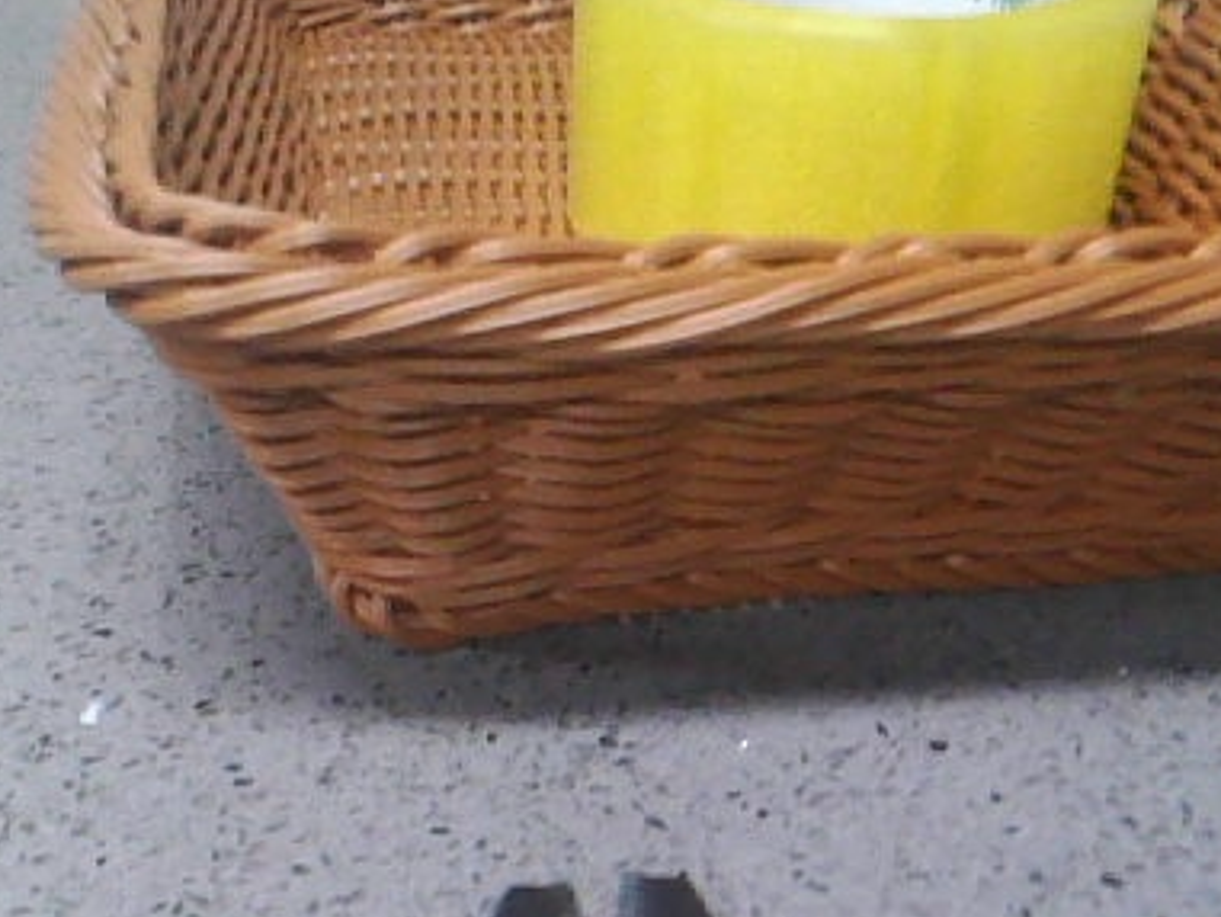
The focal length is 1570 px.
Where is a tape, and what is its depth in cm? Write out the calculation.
Position in the image: (780, 78)
Opposite edges: (575, 78), (1139, 78)
Span in the image = 1139 - 575 = 564 px
Real span ≈ 10.6 cm
Depth = focal length * real span / span in the image = 1570 * 10.6 / 564 = 29.5 cm
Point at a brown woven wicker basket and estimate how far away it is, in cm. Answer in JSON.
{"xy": [511, 421], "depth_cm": 19.2}
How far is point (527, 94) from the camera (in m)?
0.405
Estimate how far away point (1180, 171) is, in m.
0.334
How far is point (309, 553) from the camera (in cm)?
24.9
